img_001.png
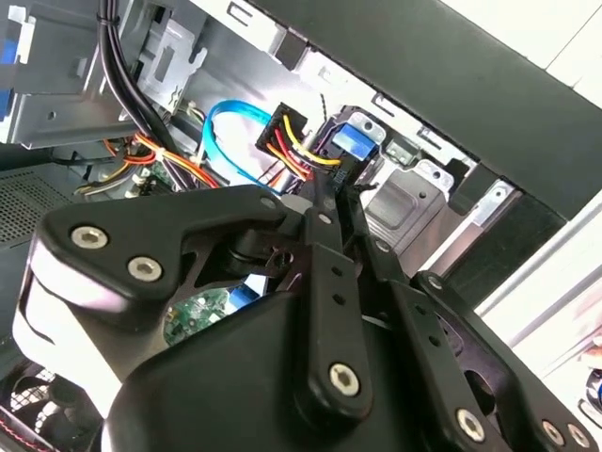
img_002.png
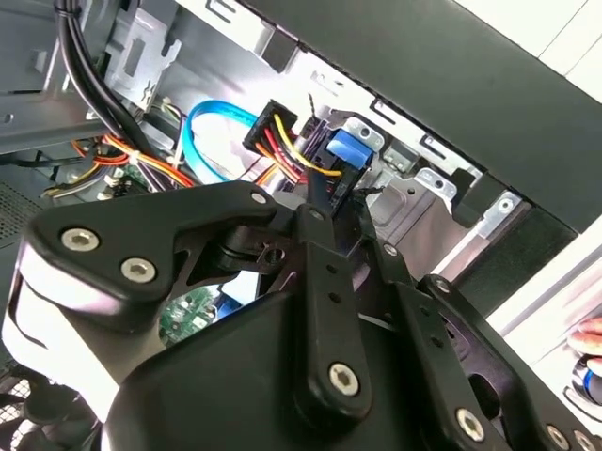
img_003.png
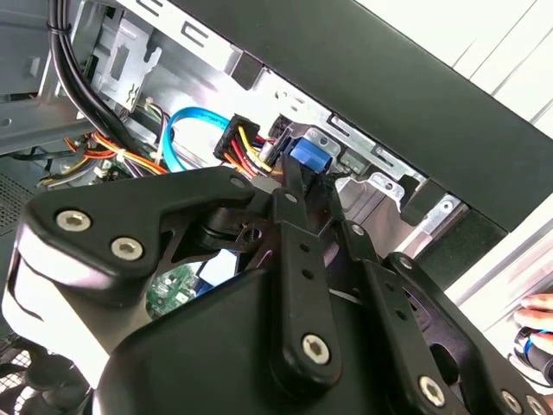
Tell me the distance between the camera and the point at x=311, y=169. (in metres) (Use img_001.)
0.175

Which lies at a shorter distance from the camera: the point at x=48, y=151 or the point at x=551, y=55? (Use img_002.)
point at x=551, y=55

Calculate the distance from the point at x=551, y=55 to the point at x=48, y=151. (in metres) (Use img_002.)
0.439

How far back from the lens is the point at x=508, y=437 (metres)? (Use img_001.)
0.082

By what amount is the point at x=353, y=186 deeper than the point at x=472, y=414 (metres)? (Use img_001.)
0.100

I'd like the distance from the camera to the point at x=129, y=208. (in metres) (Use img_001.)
0.082

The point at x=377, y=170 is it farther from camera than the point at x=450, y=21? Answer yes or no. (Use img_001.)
yes

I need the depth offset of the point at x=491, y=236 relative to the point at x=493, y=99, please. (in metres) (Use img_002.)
0.020

